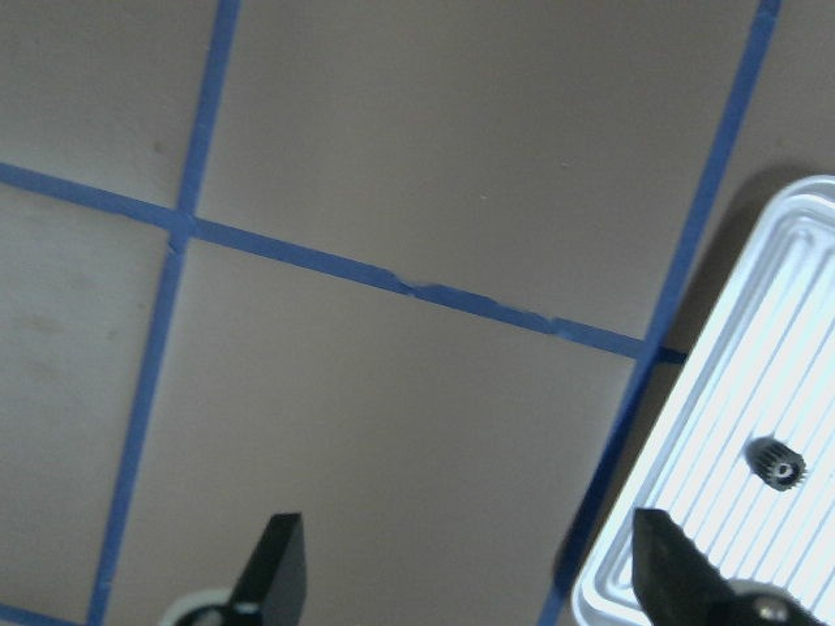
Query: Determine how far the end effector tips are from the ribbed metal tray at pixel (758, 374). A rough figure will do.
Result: 21 cm.
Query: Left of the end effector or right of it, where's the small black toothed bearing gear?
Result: Right.
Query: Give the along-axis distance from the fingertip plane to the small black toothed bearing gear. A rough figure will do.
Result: 14 cm.
